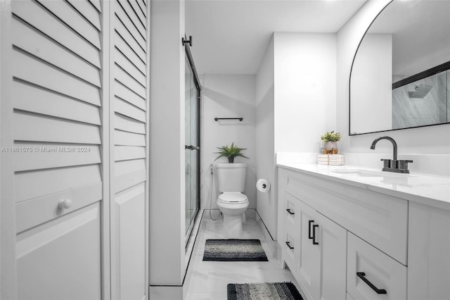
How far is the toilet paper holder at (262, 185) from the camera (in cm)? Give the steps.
Edges: (255, 185), (270, 185)
Real size: about 15.7 cm
Apparent size = 270 - 255 = 15 px
Focal length: about 210 px
Distance from the camera = focal length * real size / apparent size = 210 * 15.7 / 15 = 219.8 cm
